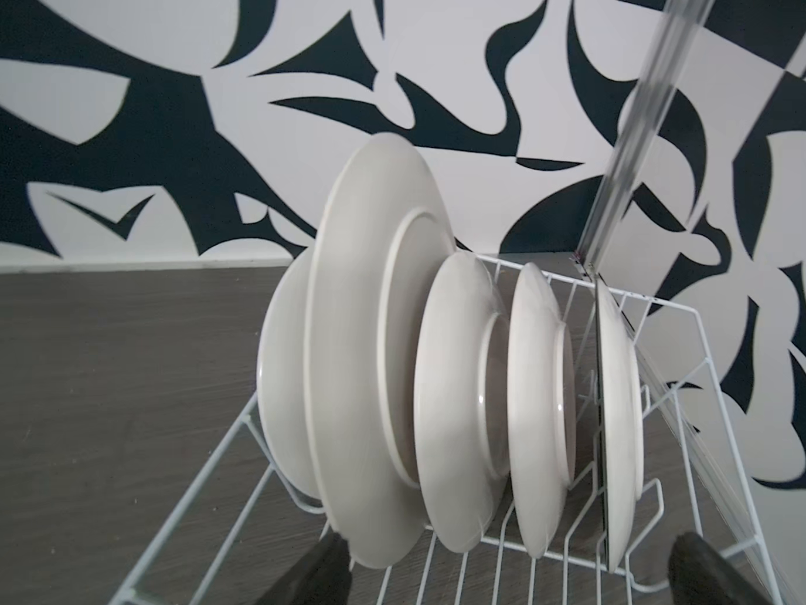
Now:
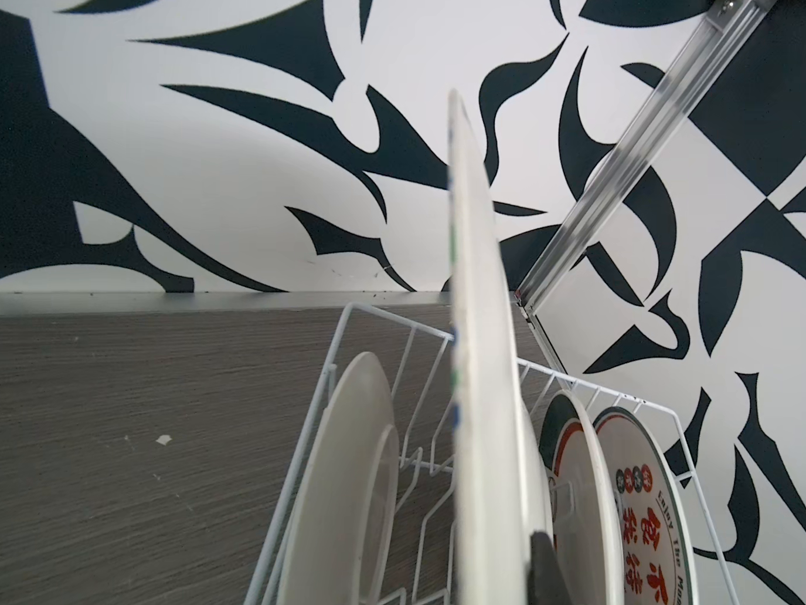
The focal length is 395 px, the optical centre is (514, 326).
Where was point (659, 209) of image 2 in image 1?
[689, 127]
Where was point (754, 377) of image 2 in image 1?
[798, 268]
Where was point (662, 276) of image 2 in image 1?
[698, 193]
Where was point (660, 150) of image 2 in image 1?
[683, 69]
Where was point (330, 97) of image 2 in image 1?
[371, 89]
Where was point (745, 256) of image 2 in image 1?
[772, 139]
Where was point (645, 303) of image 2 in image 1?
[687, 227]
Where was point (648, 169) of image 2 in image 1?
[675, 93]
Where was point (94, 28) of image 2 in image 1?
[232, 73]
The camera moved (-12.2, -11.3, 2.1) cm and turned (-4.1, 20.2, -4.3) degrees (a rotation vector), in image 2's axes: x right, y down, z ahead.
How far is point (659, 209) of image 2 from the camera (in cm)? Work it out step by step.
Match in image 1: (689, 127)
Lens distortion: small, but non-square pixels can throw off triangulation
Depth ≈ 47.6 cm
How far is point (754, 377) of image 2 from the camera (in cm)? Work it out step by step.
Match in image 1: (798, 268)
Lens distortion: small
Without the rotation = (798, 268) rotated by (4.1, -20.2, 4.3) degrees = (629, 264)
Shift in x = 629 − 754 = -125 px
Pixels from centre = 629 − 514 = 115 px
Depth = (focal length × move right − pixels from centre × move ahead) ÷ shift = (395 × (-12.2) − 115 × 2.1) ÷ (-125) = (-4819 − 241.5) ÷ (-125) = -5060.5 ÷ (-125) = 40.5 cm
